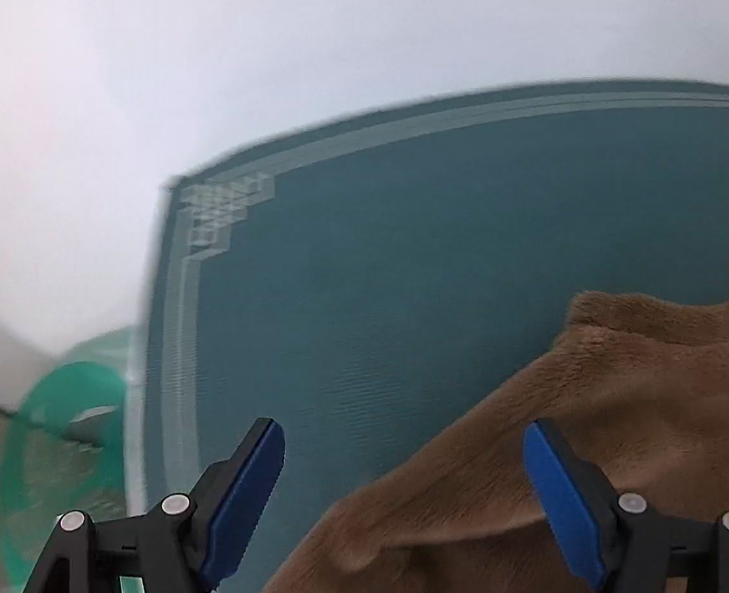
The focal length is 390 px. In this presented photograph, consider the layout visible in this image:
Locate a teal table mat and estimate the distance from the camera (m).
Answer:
(443, 268), 0.208 m

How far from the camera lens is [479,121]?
0.27 meters

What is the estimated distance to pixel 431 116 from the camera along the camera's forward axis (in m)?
0.28

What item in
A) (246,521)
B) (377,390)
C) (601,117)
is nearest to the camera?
(246,521)

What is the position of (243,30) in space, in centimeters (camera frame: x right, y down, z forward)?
(-8.9, -18.3, 21.6)

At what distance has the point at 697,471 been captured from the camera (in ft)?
0.33

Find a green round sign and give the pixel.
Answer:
[61, 460]

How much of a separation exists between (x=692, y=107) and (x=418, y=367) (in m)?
0.36

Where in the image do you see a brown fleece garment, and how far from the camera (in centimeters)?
[667, 446], 11.0 centimeters

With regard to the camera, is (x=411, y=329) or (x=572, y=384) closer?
(x=572, y=384)

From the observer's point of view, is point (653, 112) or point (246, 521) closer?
point (246, 521)

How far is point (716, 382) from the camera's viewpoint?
0.11m

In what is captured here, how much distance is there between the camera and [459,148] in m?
0.26

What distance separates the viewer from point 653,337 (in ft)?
0.44

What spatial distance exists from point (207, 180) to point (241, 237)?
0.09 meters

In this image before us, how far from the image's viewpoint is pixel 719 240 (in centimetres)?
17.4

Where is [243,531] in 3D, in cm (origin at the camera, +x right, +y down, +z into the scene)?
(-2.9, 5.2, 7.5)

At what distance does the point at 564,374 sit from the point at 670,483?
0.214 feet

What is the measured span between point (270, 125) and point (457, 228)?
178 mm

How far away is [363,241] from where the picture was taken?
0.23m
